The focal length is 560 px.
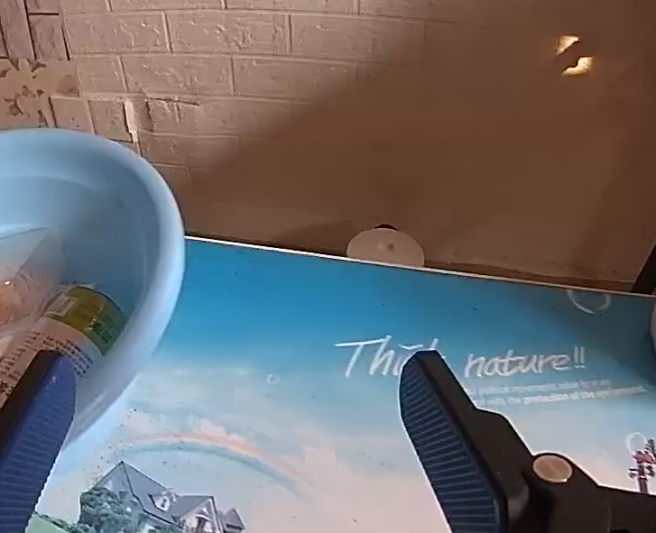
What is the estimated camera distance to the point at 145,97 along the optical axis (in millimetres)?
885

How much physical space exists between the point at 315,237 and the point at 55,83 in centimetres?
57.2

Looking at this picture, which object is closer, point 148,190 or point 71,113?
point 148,190

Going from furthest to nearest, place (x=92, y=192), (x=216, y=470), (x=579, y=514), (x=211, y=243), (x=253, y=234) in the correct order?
(x=253, y=234)
(x=211, y=243)
(x=92, y=192)
(x=216, y=470)
(x=579, y=514)

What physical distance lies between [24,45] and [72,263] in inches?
29.46

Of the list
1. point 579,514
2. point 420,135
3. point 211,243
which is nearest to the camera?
point 579,514

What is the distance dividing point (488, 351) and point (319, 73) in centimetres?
60.8

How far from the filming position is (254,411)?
11.21 inches

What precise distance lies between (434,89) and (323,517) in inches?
27.29

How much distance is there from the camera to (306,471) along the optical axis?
10.27 inches

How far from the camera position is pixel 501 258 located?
101.4cm

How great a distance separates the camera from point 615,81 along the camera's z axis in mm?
728

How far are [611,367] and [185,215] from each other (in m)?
0.900

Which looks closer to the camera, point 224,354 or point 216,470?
point 216,470

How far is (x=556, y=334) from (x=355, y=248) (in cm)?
53.9

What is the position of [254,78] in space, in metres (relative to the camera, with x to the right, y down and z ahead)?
(-0.112, -0.297, 0.830)

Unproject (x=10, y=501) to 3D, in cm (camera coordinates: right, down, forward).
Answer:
(-5.0, 4.1, 7.4)

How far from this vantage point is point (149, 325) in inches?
7.86

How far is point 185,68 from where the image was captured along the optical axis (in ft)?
2.733

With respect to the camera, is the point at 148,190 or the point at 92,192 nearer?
the point at 148,190

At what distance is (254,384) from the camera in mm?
297

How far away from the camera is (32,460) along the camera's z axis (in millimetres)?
86

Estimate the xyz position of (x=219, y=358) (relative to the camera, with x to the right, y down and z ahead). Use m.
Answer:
(-0.061, 0.053, 0.308)
